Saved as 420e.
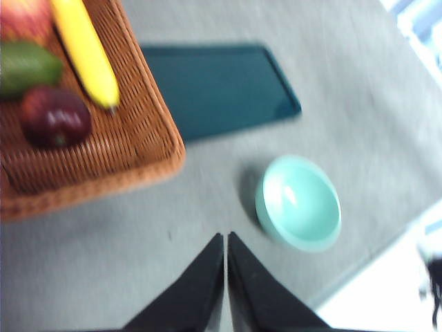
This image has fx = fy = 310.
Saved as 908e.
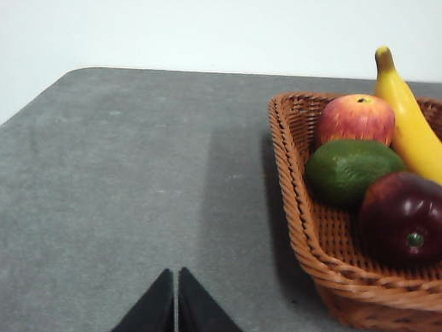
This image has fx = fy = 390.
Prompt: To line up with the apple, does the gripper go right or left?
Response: right

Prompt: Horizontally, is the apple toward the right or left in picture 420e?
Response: left

